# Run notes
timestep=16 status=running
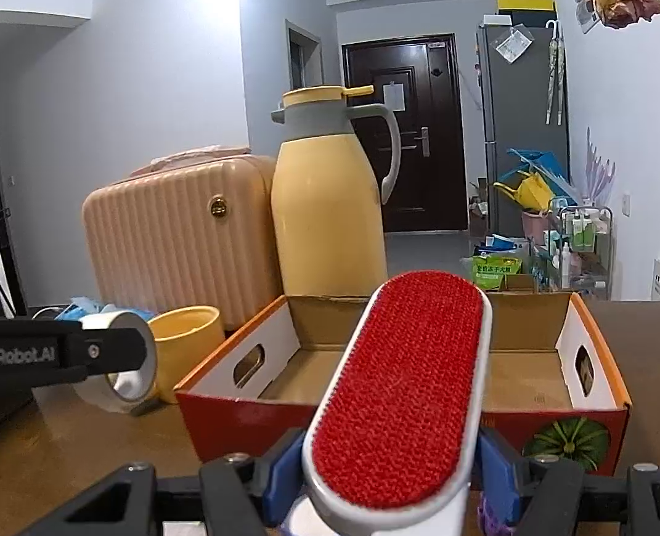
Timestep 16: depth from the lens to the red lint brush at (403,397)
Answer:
~0.13 metres
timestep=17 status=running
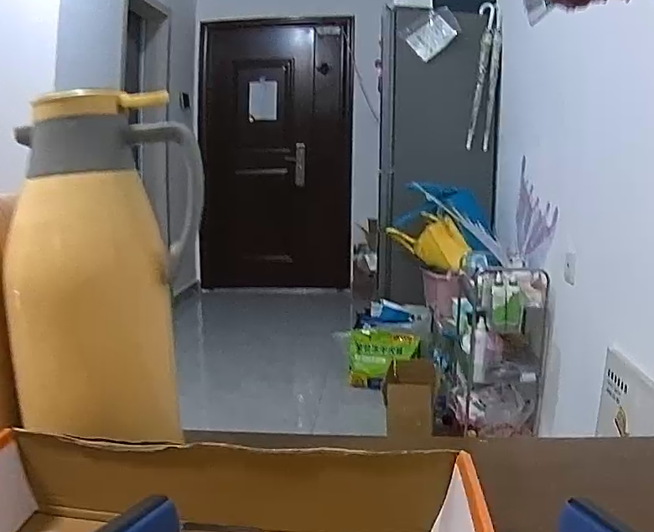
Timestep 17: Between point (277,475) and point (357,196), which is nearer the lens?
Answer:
Point (277,475)
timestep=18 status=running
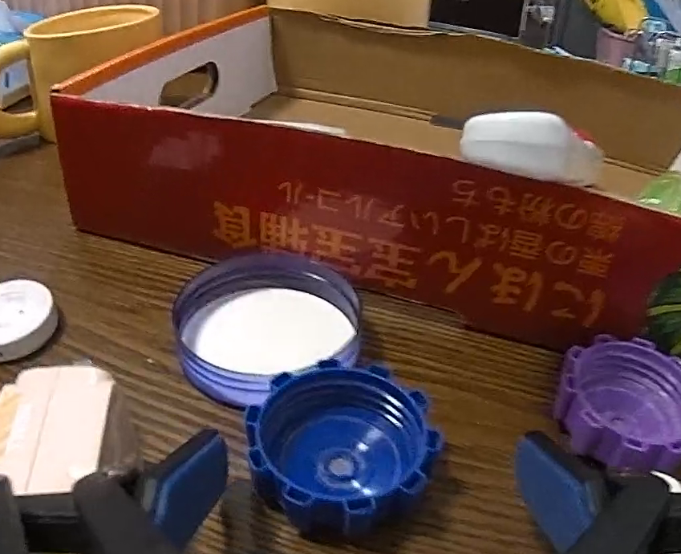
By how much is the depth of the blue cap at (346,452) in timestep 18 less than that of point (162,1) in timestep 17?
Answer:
3.68 metres
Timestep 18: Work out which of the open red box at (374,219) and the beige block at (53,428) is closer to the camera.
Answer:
The beige block
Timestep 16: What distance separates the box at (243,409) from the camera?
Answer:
~0.31 metres
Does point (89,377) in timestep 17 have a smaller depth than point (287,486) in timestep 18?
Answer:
No
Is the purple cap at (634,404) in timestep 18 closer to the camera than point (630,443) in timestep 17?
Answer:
Yes
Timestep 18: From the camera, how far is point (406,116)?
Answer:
~0.42 metres
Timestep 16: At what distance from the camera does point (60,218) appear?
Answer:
~3.43 metres
